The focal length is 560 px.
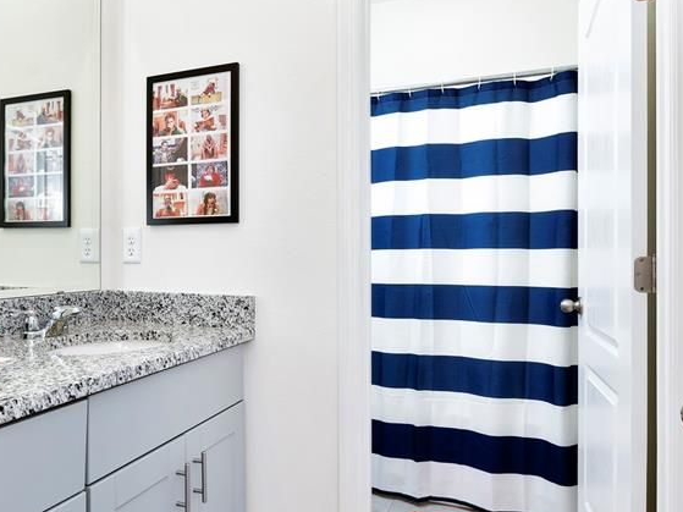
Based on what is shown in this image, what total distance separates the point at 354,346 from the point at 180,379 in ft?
1.66

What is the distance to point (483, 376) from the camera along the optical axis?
2642 mm

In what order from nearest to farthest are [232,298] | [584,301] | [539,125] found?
[232,298] < [584,301] < [539,125]

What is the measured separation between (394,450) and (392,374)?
352 millimetres

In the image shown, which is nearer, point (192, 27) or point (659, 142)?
point (659, 142)

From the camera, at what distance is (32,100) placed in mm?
1643

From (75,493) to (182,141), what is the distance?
1.13 meters

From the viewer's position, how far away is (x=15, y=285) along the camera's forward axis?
5.16 feet

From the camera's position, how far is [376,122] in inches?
110

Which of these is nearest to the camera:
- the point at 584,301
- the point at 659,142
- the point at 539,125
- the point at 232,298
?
the point at 659,142

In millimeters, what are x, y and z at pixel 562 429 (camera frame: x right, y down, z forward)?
(904, 730, 2522)

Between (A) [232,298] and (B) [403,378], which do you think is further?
(B) [403,378]

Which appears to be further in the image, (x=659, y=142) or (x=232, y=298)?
(x=232, y=298)

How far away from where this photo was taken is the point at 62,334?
60.9 inches

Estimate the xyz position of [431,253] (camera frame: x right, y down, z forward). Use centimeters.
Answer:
(40, -1, 272)

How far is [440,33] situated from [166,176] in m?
1.68

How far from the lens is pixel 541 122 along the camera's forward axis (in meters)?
2.59

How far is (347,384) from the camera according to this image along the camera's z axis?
160 centimetres

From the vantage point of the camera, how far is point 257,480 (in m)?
1.69

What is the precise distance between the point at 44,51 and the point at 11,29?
0.40 feet

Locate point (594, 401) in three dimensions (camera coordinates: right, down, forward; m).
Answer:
(0.80, 0.47, 1.97)

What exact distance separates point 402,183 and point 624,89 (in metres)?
1.24

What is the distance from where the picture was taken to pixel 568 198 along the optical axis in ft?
8.34
